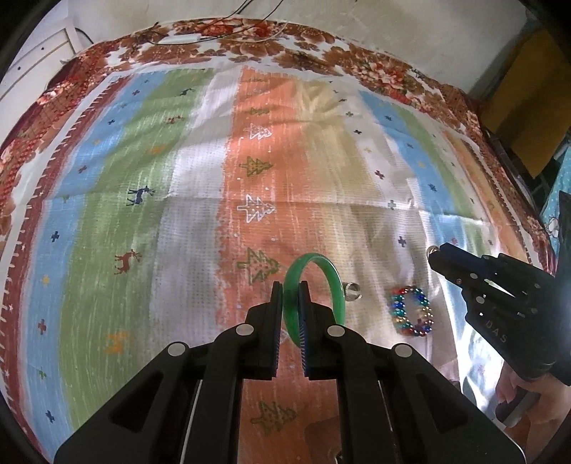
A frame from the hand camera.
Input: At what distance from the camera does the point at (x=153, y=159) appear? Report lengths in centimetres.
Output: 23.9 centimetres
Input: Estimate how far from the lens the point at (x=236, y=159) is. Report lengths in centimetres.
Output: 27.1 centimetres
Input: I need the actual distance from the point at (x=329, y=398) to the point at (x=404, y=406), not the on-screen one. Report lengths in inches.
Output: 6.4 inches
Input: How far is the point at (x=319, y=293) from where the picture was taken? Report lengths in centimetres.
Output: 21.5 centimetres
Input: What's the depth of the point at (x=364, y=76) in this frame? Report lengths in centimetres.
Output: 55.3 centimetres
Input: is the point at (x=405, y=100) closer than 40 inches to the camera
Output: Yep
